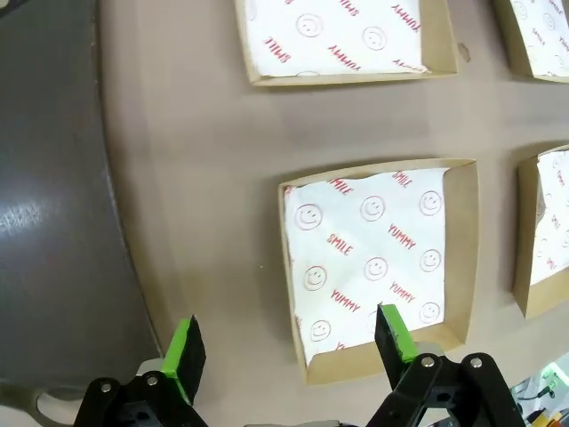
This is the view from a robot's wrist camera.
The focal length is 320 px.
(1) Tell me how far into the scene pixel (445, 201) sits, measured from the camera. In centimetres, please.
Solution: 22
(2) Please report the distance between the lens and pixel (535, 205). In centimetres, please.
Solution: 20
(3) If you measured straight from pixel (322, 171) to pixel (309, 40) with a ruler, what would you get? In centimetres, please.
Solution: 9
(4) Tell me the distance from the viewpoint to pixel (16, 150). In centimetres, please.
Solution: 18
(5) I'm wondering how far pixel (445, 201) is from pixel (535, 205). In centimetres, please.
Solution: 8
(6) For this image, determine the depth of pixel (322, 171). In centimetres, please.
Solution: 21
